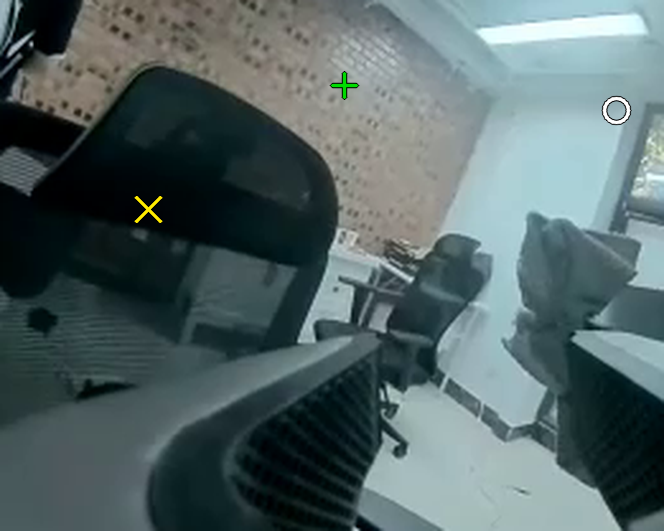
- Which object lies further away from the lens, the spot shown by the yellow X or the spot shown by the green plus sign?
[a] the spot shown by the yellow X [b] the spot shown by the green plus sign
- [b] the spot shown by the green plus sign
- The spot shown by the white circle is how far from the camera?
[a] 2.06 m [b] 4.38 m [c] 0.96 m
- [a] 2.06 m
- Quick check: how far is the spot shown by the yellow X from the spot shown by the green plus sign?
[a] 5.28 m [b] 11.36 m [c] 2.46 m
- [c] 2.46 m
